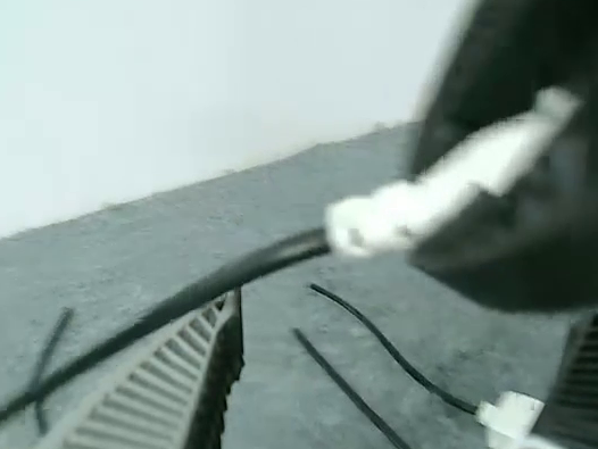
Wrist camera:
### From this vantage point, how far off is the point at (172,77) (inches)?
17.7 in.

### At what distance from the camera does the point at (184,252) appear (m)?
Its depth is about 0.405 m.

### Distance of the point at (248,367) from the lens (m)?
The camera is 0.305 m from the point at (248,367).

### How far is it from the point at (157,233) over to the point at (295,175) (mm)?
Close to 147 mm.

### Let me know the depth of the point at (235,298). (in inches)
I'd estimate 4.6 in.

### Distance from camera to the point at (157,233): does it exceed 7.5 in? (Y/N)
Y.

